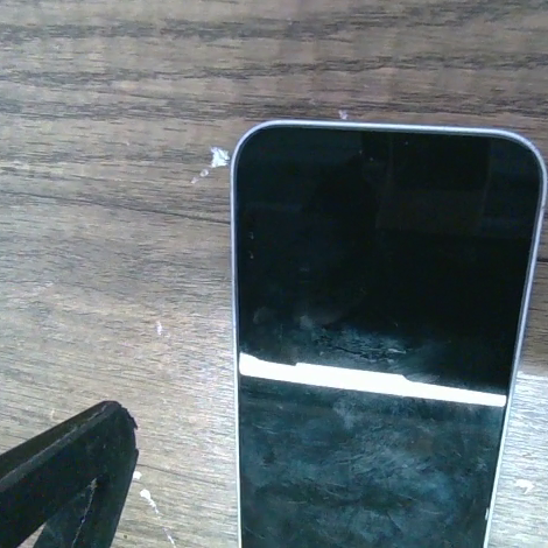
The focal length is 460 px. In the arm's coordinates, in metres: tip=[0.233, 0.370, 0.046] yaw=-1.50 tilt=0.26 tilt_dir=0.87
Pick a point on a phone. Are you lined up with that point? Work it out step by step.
Phone: pixel (386, 238)
Spot straight below the gripper: (362, 382)
Gap right in the picture ≈ 0.005 m
Gap up in the picture ≈ 0.037 m
Picture right, in the arm's axes = (cos(yaw), sin(yaw)) = (cos(-1.50), sin(-1.50)) = (0.071, -0.997)
Picture up, in the arm's axes = (-sin(yaw), cos(yaw)) = (0.997, 0.071)
Move = gap right × picture right + gap up × picture up = 0.005 × (0.071, -0.997) + 0.037 × (0.997, 0.071) = (0.037, -0.002) m
Target = tip + move = (0.233, 0.370) + (0.037, -0.002) = (0.270, 0.368) m
Distance to move = √(0.037² + (-0.002)²) = 0.037 m
Lined up (within 0.02 m)? 0.037 ≥ 0.02, so no
